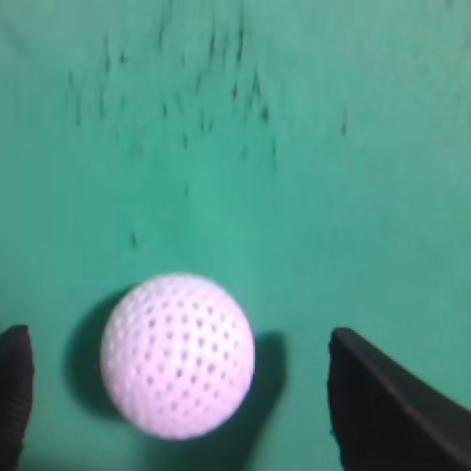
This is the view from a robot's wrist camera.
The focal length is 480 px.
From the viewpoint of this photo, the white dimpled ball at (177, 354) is 118 mm away.
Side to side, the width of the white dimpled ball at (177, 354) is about 41 mm.
